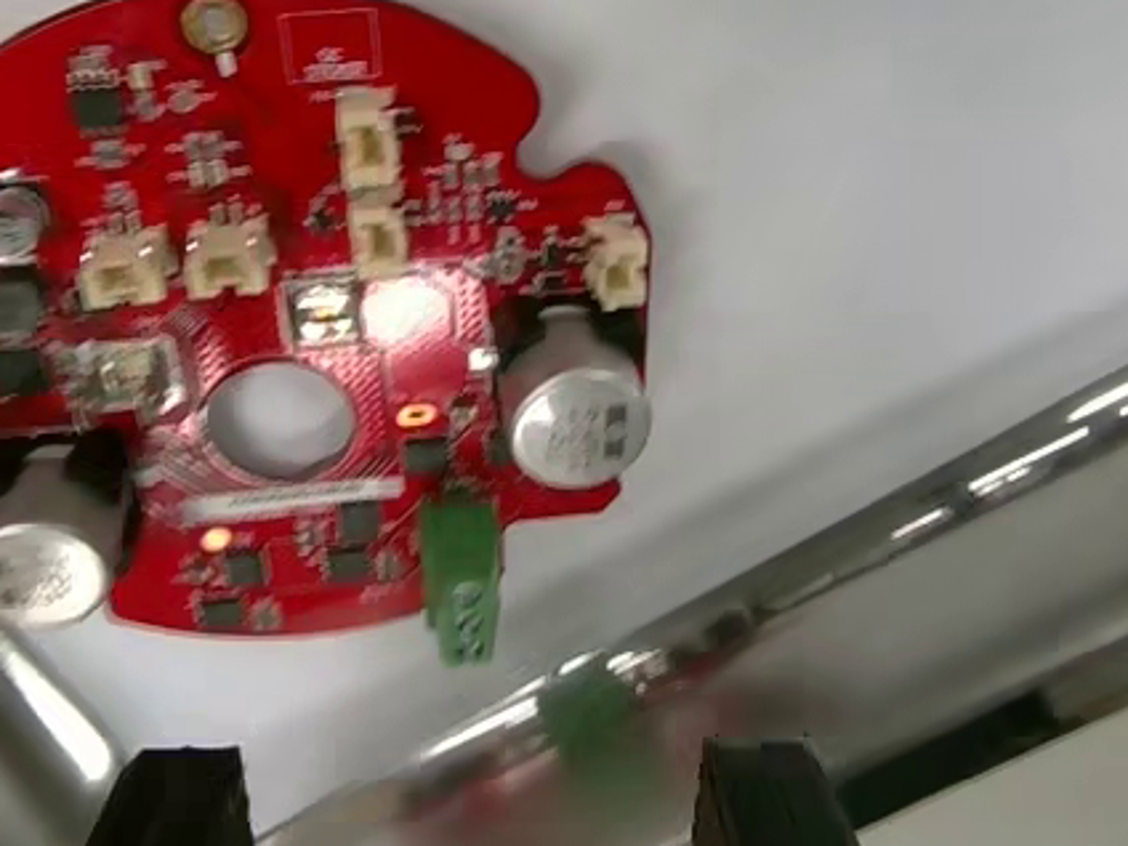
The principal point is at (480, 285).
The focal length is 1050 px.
Identify the green connector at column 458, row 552 and give its position relative to the camera as x, y, z in millimeters, using the axes x right, y down, z forward. Answer: (-3, 33, 130)
How many millimeters is the grey capacitor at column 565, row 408 from the camera along each axis? The axes are x right, y down, z forward; give signed x, y, z. Answer: (9, 13, 112)
